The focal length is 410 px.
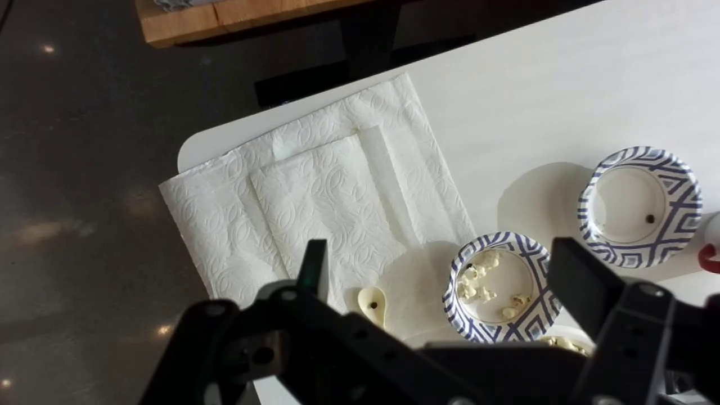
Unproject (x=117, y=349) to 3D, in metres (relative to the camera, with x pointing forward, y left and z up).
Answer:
(1.360, 0.807, -0.472)

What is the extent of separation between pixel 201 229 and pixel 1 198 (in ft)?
3.991

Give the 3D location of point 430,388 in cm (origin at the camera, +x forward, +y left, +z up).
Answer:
(7.3, -1.2, -3.2)

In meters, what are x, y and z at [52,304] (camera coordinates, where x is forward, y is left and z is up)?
(1.347, 1.012, -0.320)

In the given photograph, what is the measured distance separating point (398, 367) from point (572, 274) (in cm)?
8.9

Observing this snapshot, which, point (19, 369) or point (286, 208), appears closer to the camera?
point (286, 208)

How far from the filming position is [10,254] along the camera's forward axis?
52.46 inches

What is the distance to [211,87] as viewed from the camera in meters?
1.276

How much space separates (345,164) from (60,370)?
4.648 feet

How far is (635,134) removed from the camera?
52.5cm

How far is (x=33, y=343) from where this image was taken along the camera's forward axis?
1.358 metres

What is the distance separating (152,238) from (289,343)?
1.380m

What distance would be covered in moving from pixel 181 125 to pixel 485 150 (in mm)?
1062

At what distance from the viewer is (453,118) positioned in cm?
52.7

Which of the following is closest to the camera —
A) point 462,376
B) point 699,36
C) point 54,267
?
point 462,376

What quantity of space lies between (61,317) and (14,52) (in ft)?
2.794

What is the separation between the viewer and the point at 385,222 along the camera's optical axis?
54.0 centimetres

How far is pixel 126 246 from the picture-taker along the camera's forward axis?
132.8 cm

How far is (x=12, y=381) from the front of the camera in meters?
1.369

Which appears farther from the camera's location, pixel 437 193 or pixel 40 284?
pixel 40 284

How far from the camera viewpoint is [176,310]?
1.349m

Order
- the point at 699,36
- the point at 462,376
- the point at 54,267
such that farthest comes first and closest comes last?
the point at 54,267 → the point at 699,36 → the point at 462,376

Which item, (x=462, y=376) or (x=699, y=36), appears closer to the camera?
(x=462, y=376)
